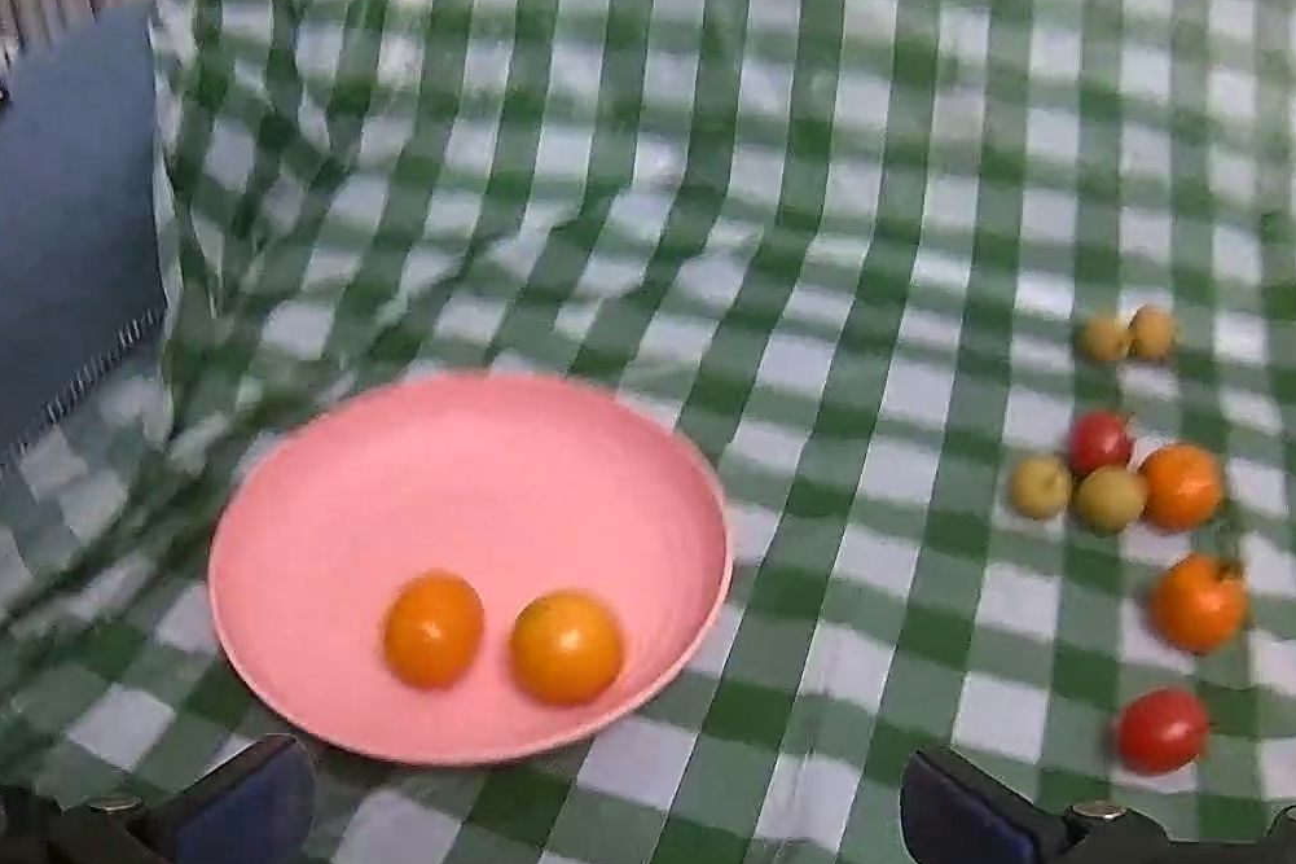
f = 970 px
Determine the physical width of the pink plate. Don't use digits.
Answer:
Nineteen centimetres.
What's the spatial distance between the pink plate at (514, 482) and the cloth at (745, 44)? Don't use digits.
Answer:
Thirty-four centimetres.
how far away is the pink plate from the camera in this shot
Don't use digits.
Answer:
Forty centimetres.
For this image, determine the depth of the cloth at (745, 44). Don't use digits.
Answer:
Fifty-five centimetres.
